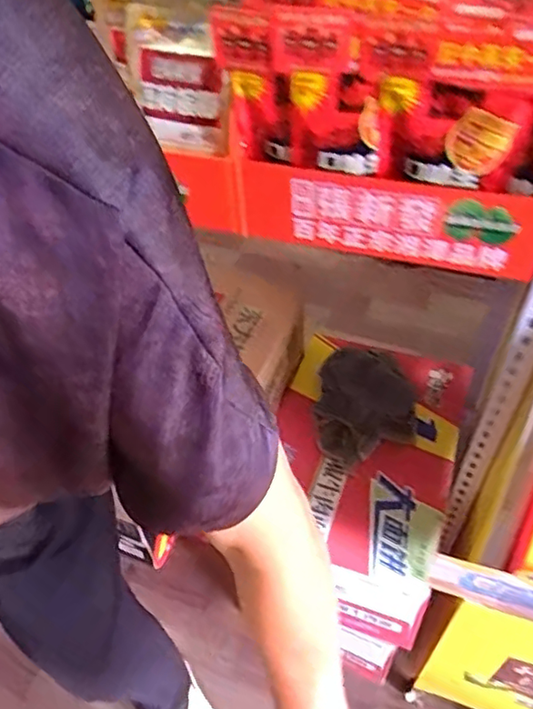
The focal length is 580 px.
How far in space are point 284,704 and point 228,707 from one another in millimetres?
791

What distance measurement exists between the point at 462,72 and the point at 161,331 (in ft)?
1.17

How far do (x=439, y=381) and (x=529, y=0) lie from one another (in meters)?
0.68

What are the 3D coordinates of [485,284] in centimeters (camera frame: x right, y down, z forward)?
(67.1, -21.6, 177.6)

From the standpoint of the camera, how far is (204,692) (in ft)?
3.67

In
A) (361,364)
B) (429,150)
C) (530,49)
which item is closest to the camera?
(530,49)

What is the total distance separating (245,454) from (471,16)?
15.14 inches

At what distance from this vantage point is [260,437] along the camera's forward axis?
315 millimetres

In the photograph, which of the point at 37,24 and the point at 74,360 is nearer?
the point at 37,24

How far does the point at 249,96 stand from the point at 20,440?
0.39 meters

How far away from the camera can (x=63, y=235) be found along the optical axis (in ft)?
0.66

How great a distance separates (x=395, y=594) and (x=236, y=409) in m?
0.62

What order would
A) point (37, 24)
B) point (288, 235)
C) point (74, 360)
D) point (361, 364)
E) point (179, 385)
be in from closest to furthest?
point (37, 24), point (74, 360), point (179, 385), point (288, 235), point (361, 364)

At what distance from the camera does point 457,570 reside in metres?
0.67

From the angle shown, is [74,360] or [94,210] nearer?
[94,210]

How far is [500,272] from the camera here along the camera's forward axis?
0.57 meters

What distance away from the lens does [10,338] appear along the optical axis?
0.22 m

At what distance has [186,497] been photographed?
29.8cm

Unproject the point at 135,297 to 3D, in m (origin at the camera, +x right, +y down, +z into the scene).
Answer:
(-0.052, -0.022, 0.226)

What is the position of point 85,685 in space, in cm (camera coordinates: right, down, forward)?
(-20.9, 38.4, 67.1)

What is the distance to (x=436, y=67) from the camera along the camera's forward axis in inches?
18.08

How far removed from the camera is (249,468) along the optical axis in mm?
309

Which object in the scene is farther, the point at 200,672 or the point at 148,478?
the point at 200,672
